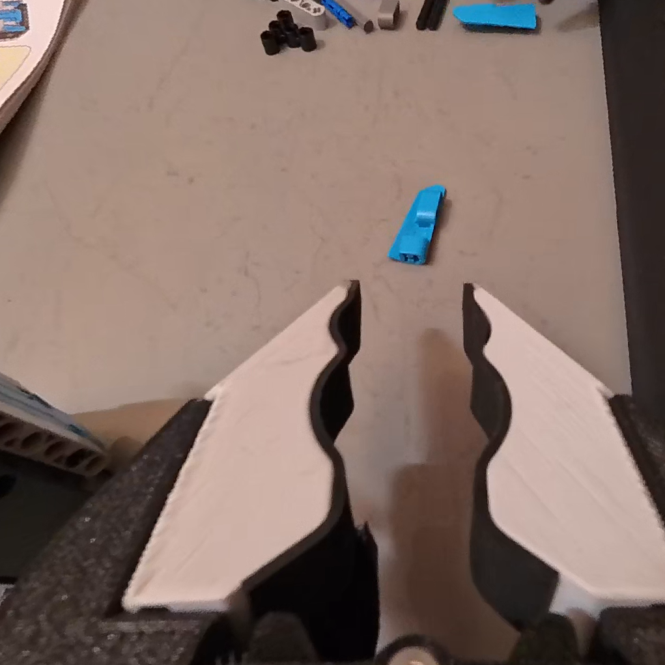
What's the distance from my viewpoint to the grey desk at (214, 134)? ~24.8 cm
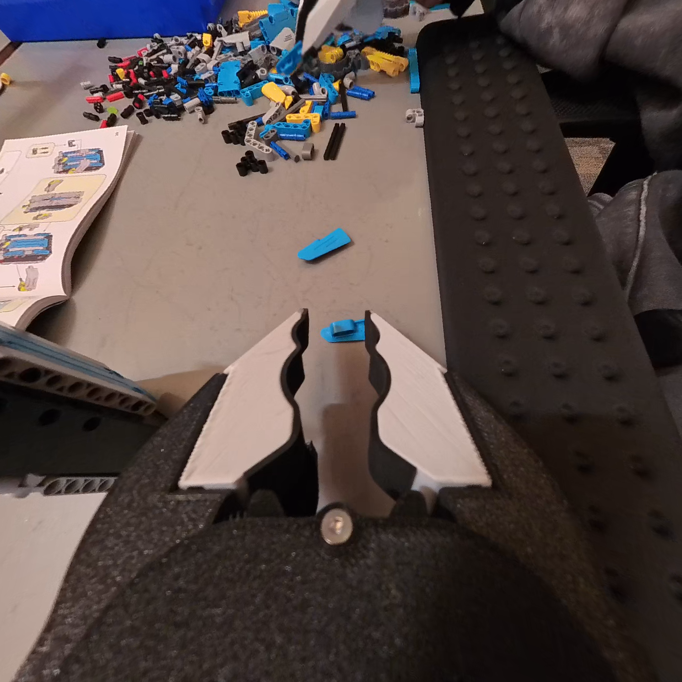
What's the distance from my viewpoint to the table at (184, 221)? ~22.9 cm
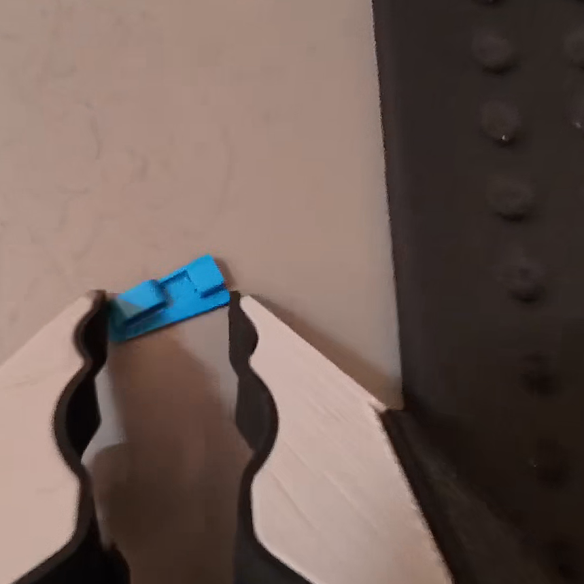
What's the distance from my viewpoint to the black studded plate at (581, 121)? ~16.9 cm
